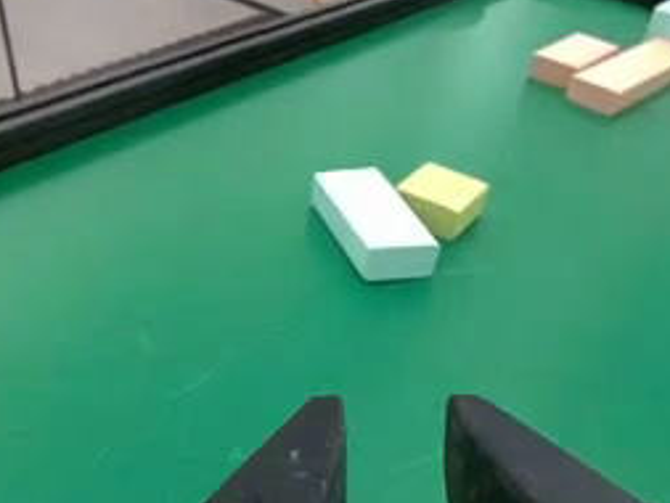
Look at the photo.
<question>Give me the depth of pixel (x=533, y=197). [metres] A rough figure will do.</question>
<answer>0.39</answer>
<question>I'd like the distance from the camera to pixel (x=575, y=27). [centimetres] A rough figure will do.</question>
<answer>60</answer>
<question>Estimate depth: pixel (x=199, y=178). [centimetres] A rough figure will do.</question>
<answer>37</answer>
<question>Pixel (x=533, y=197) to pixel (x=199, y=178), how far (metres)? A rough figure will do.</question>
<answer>0.15</answer>
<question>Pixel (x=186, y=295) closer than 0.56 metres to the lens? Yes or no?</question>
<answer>Yes</answer>
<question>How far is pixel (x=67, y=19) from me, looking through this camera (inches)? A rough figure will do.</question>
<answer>103</answer>
